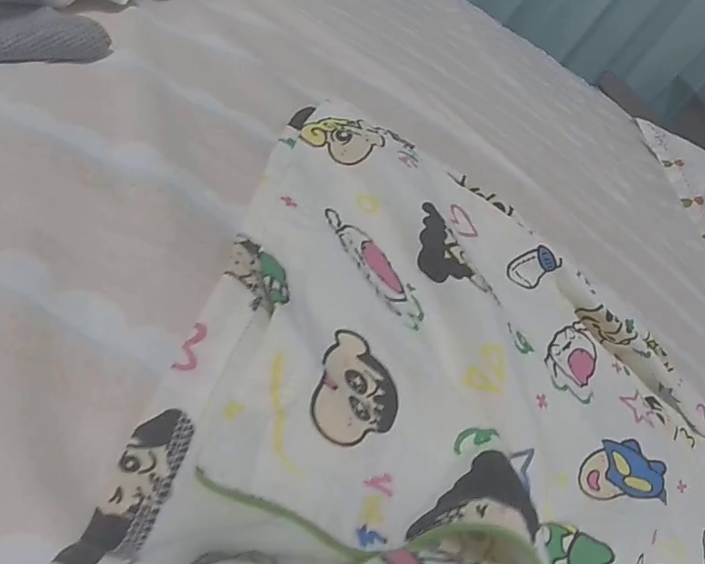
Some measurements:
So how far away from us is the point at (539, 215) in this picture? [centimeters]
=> Approximately 37.6 cm.
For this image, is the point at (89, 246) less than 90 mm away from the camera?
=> No.
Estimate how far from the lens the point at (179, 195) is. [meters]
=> Approximately 0.188 m.
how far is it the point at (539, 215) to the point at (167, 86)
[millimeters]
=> Approximately 282 mm.
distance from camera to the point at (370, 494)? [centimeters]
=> Approximately 14.6 cm.
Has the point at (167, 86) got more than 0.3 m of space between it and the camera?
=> No.
